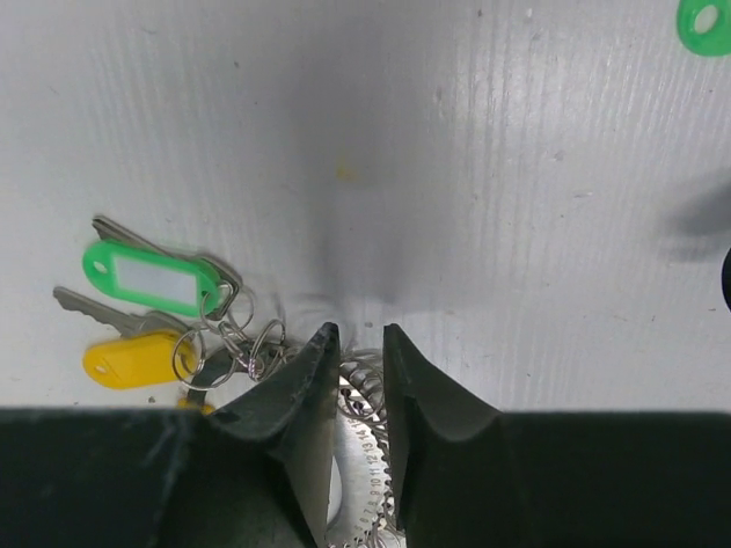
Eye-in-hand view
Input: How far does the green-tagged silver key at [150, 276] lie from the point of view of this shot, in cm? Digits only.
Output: 15.7
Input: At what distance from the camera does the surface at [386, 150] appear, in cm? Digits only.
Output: 13.2
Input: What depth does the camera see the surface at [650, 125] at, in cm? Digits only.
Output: 12.4
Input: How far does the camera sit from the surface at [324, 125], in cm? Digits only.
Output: 13.0
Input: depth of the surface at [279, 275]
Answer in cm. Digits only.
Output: 15.5
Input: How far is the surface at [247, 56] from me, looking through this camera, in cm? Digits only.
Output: 12.2
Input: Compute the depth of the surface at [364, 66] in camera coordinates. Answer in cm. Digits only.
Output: 12.2
